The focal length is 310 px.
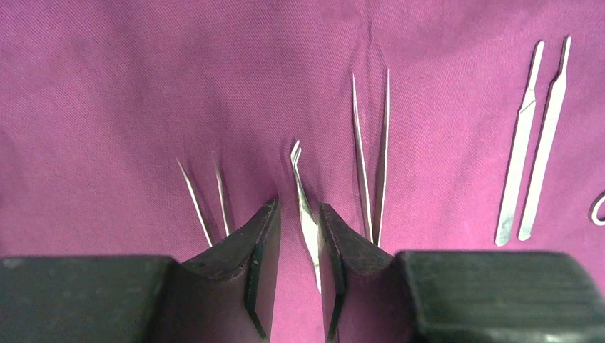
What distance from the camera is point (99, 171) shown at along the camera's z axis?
125mm

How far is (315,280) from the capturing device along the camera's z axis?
0.575 ft

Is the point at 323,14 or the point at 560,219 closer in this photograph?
the point at 323,14

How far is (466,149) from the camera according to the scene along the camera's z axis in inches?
6.50

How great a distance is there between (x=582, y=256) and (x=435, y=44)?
8.39 inches

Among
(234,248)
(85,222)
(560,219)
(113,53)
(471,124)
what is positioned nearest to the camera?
(234,248)

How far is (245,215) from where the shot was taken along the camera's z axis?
148mm

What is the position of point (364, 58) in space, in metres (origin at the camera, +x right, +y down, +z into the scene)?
(0.027, -0.049, 0.132)

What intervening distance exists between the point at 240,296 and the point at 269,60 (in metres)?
0.092

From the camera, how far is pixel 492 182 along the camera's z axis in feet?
0.586

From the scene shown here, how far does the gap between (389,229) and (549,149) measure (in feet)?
0.349

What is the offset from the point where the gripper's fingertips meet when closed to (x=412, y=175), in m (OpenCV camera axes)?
(0.060, -0.017, 0.013)

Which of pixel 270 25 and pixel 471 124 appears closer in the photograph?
pixel 270 25

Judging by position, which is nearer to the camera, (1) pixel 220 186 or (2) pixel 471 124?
(1) pixel 220 186

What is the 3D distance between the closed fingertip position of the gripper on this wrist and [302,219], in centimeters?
0.8

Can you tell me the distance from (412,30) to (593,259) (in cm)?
23.9

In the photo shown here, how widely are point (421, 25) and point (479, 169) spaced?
0.087 m

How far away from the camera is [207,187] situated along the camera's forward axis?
13.8 cm

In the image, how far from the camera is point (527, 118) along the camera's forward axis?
6.55 inches

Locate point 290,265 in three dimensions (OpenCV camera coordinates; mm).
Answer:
(-6, 50, 166)

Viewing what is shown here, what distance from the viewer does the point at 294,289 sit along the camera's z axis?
17.4 cm

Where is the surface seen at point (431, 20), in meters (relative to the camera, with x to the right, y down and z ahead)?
(0.056, -0.066, 0.133)

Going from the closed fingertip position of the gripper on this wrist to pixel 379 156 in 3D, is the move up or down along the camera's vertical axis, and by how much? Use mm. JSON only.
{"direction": "up", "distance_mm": 26}

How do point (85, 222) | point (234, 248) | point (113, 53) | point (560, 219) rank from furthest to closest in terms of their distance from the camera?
point (560, 219), point (85, 222), point (113, 53), point (234, 248)

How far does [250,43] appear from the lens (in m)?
0.119

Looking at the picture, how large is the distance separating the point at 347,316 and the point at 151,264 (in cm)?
4.5

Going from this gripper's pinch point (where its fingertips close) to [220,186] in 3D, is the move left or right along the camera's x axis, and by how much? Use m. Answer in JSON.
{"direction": "left", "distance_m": 0.034}
